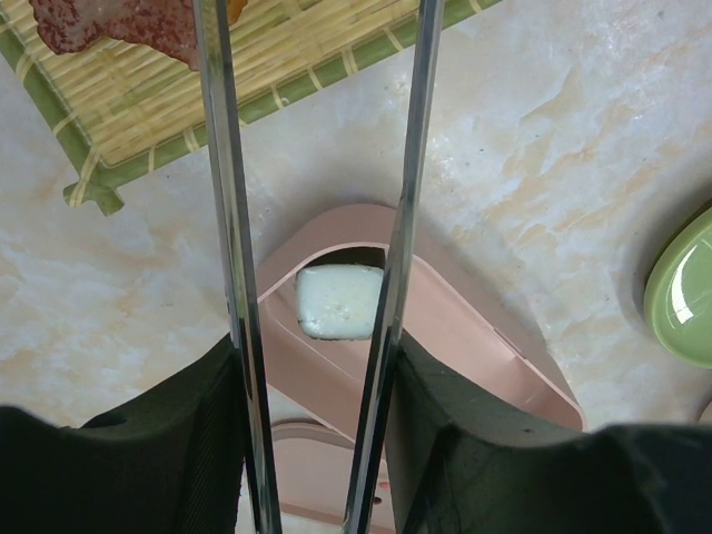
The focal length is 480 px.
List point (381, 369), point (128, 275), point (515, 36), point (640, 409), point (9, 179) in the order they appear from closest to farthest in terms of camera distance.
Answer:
point (381, 369), point (515, 36), point (9, 179), point (128, 275), point (640, 409)

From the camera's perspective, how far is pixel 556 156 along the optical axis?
0.710 ft

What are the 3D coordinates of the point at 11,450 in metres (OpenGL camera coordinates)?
(-0.024, -0.013, -0.031)

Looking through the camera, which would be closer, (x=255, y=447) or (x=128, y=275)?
(x=255, y=447)

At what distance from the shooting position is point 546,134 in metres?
0.211

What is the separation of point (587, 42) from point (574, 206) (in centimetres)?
7.1

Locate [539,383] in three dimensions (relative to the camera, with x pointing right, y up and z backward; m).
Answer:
(0.104, -0.067, -0.284)

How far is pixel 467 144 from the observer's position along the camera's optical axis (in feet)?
0.695

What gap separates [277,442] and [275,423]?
12 mm

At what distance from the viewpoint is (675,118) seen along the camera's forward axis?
0.209 meters

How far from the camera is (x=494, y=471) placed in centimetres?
5.1

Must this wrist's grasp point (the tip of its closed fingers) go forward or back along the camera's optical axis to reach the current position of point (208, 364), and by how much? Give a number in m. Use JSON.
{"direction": "back", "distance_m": 0.046}

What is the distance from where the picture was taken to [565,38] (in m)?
0.190

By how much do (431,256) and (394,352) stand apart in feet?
0.388

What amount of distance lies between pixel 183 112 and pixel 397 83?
8.7 centimetres

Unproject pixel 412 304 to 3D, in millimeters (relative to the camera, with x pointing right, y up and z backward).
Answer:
(29, -20, -257)

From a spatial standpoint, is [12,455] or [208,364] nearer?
[12,455]

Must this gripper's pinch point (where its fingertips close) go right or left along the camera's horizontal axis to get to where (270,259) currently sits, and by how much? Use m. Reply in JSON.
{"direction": "left", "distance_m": 0.029}

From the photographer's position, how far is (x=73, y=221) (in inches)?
8.90

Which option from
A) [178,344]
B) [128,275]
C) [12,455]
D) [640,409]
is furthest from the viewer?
[640,409]

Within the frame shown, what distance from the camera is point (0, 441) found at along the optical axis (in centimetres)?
3.1

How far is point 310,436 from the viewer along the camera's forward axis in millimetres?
306

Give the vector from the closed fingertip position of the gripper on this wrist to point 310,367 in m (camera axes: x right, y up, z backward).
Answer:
(-0.013, -0.036, -0.115)

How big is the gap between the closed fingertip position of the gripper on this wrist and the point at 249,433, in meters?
0.043

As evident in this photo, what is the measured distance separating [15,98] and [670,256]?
0.983 ft

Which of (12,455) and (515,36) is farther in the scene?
(515,36)

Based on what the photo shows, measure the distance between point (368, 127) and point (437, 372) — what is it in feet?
0.433
